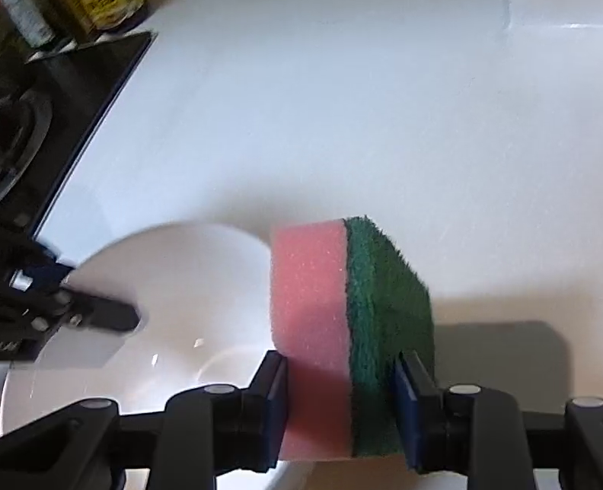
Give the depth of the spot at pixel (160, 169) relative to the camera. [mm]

426 mm

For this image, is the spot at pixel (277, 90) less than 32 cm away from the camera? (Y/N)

N

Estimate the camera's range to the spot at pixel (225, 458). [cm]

10.1 cm

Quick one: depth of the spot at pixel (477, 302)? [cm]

28.4 cm

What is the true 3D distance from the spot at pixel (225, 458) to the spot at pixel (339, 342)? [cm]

4.4 cm

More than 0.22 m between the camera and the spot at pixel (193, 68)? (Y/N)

Y

